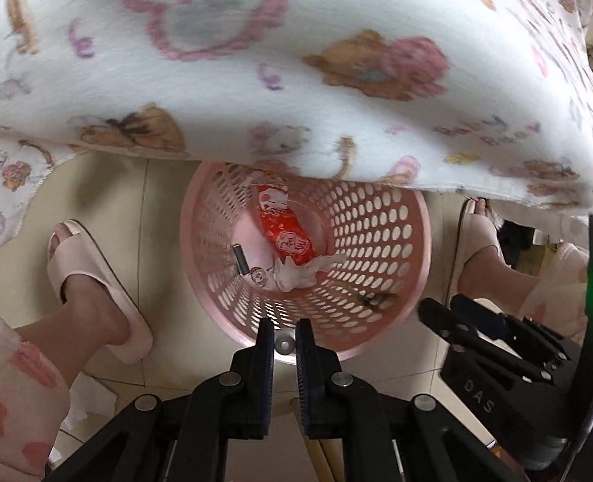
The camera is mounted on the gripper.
1. Judging from the image, how far is the pink basket at pixel 410,265 from the spot at 498,142? [cm]
Close to 22.2 cm.
2. Tell me the distance between the camera and the printed cloth at pixel 282,71. [cm]
5.5 cm.
3. What's the z-distance of the spot at 482,218 from the camera? [cm]
Close to 50.9 cm.
4. Say whether the spot at 121,347 is located less than 60 cm from the camera that shot this. Write 1 for yes and 0 for no.
1
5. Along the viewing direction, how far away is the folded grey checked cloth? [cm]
I don't see a folded grey checked cloth.
